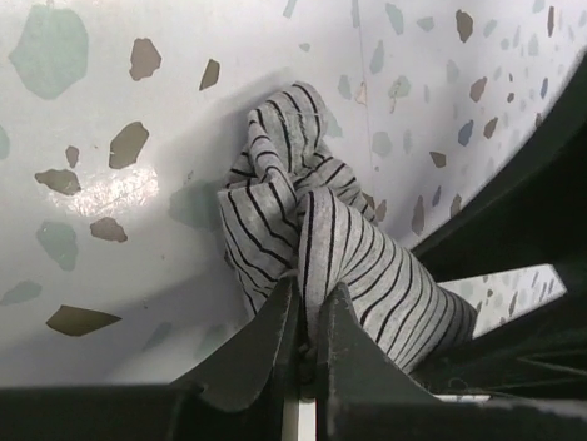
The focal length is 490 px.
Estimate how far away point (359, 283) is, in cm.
15.0
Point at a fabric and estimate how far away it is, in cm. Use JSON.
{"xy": [298, 216], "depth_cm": 14.6}
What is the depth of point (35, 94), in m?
0.110
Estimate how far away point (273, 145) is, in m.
0.150
